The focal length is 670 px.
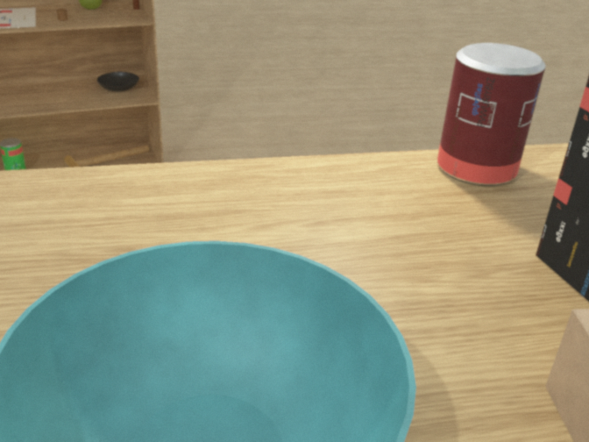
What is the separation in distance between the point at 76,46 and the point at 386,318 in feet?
7.032

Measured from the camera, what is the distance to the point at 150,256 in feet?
1.240

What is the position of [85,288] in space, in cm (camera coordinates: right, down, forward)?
(-11.2, 3.6, 35.8)

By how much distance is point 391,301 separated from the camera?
46.1 cm

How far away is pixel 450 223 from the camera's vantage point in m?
0.551

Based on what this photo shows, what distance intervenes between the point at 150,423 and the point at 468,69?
1.259 feet

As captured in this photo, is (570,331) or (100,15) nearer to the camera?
(570,331)

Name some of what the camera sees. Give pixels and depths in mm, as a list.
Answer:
- can (489, 113): 568 mm

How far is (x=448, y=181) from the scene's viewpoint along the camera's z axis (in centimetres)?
61.3

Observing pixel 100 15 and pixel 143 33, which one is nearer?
pixel 100 15

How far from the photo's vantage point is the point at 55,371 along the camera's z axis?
338mm

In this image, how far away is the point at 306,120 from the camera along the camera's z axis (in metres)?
2.740

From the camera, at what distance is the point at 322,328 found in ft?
1.227

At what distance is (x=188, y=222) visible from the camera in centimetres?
53.2

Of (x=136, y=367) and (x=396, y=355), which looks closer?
(x=396, y=355)

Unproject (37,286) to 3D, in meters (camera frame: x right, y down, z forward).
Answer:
(-0.175, 0.045, 0.454)

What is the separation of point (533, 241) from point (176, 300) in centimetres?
29.7

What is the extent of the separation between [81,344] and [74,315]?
0.64 inches
